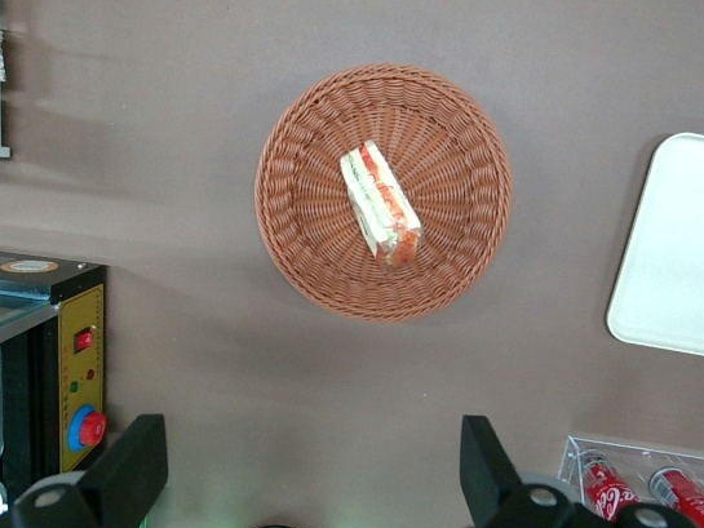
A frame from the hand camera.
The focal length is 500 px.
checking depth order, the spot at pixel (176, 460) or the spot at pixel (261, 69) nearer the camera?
the spot at pixel (261, 69)
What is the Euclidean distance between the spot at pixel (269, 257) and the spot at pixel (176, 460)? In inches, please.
12.9 in
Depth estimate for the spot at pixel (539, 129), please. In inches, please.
23.6 in
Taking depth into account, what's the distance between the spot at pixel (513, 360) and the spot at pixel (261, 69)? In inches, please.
19.2 in
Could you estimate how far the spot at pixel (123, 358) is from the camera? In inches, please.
26.9 in
